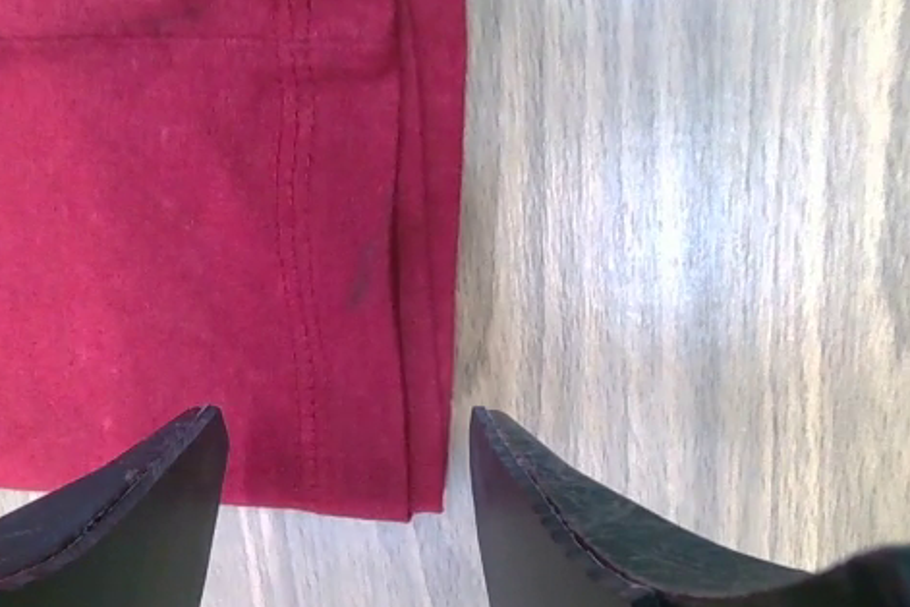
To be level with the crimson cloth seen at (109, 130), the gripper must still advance 6 cm.
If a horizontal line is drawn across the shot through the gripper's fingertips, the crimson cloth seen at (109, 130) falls above it.
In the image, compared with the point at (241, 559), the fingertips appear higher.
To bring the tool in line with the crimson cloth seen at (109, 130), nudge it left.
